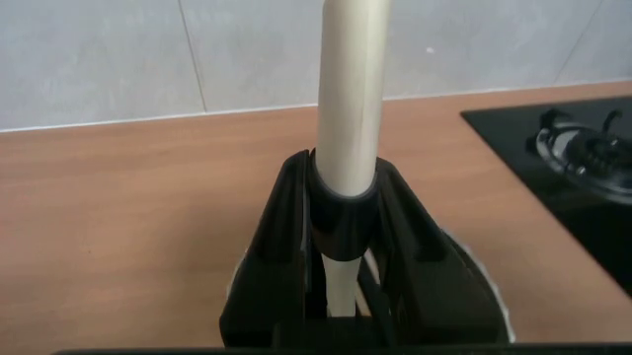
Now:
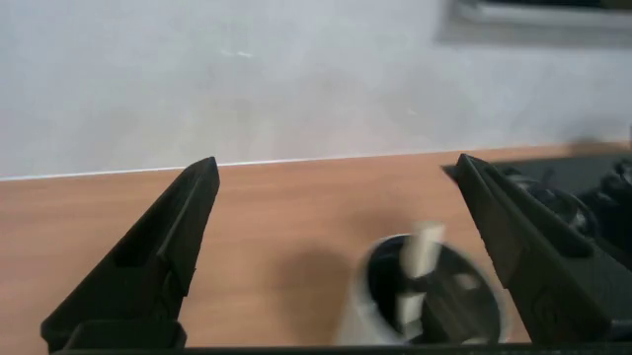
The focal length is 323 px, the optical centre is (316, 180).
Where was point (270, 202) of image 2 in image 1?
[220, 153]
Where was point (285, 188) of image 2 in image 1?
[245, 136]
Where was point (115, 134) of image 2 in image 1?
[21, 70]
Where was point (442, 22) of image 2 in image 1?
out of view
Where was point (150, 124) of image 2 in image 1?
[63, 55]
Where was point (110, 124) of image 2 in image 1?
[8, 55]
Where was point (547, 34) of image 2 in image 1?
out of view
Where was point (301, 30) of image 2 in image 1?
out of view
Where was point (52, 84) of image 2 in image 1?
out of view
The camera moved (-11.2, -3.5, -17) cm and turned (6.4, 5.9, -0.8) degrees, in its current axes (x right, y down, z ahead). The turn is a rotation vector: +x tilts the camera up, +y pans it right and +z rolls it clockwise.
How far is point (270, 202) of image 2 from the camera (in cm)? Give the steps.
Match in image 1: (220, 153)
Lens distortion: small
Without the rotation = (220, 153) rotated by (-6.4, -5.9, 0.8) degrees = (183, 187)
Shift in x = 183 - 270 = -87 px
Pixels from centre = 183 - 316 = -133 px
Depth = (focal length * move right - pixels from centre * move ahead) / shift = (323 * (-11.2) - (-133) * (-17)) / (-87) = (-3617.6 - 2261) / (-87) = -5878.6 / (-87) = 67.6 cm
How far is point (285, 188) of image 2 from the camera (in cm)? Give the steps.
Match in image 1: (245, 136)
Lens distortion: small
Without the rotation = (245, 136) rotated by (-6.4, -5.9, 0.8) degrees = (210, 170)
Shift in x = 210 - 285 = -75 px
Pixels from centre = 210 - 316 = -106 px
Depth = (focal length * move right - pixels from centre * move ahead) / shift = (323 * (-11.2) - (-106) * (-17)) / (-75) = (-3617.6 - 1802) / (-75) = -5419.6 / (-75) = 72.3 cm
